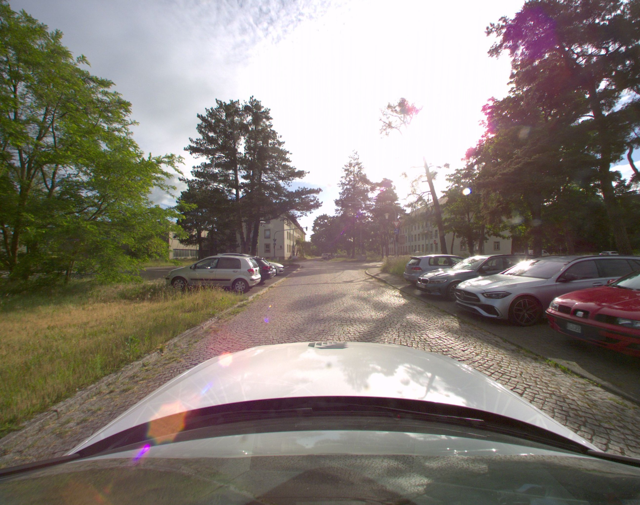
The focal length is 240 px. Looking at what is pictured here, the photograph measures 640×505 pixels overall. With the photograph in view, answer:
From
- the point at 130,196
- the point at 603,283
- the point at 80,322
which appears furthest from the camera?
the point at 130,196

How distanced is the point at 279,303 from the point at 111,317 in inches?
165

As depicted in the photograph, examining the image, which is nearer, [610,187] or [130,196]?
[130,196]

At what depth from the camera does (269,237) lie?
6188 centimetres

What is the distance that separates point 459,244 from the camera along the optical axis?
58.8m

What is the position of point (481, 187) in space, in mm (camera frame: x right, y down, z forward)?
(7603, -3068, 11599)

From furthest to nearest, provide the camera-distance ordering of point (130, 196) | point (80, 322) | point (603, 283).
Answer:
point (130, 196) → point (80, 322) → point (603, 283)

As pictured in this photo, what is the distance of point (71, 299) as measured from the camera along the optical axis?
7117 mm

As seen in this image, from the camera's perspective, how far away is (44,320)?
18.1 feet

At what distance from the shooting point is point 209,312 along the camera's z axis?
5.96 meters

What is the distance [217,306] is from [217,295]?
804 millimetres

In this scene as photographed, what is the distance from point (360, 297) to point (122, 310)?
23.5ft

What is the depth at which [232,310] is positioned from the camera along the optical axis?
6848 mm

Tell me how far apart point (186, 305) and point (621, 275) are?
9.64 meters

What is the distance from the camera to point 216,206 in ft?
92.1

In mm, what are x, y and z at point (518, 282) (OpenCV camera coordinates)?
(4325, 685, 5328)

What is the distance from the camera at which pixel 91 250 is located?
760 cm

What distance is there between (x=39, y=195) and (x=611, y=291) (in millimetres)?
15854

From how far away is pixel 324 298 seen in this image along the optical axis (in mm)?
8288

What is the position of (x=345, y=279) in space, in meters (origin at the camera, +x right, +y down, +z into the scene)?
(1.31, 1.74, 15.19)

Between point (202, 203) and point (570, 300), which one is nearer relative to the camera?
point (570, 300)

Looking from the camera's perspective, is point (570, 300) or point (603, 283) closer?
point (570, 300)

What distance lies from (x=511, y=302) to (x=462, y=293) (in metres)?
1.08
